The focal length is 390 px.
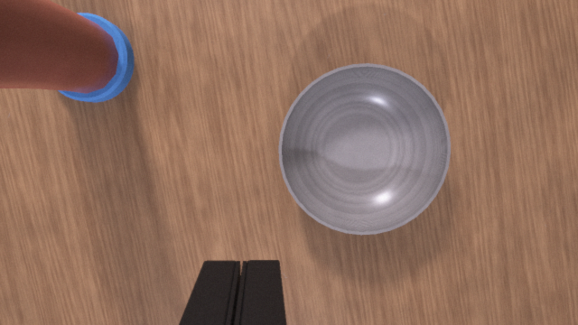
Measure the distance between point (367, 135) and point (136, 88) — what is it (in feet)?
0.83

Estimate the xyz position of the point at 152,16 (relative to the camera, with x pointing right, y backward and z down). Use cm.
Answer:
(-14.6, -41.3, -15.6)

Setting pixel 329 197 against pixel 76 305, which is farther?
pixel 76 305

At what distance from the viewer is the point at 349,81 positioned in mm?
393

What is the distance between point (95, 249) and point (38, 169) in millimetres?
109

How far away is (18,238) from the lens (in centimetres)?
43.5

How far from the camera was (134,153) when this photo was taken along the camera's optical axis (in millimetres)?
425

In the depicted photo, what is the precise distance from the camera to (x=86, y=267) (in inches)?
17.19

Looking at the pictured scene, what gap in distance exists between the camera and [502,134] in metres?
0.42

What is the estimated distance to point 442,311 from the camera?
0.44 m

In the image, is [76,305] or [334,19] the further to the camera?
[76,305]

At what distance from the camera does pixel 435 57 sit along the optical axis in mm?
413

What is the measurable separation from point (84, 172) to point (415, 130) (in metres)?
0.36

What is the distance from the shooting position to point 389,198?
1.346ft

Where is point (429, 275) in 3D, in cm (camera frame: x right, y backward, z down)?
(15.7, -43.3, 12.7)

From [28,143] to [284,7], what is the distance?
1.039 ft
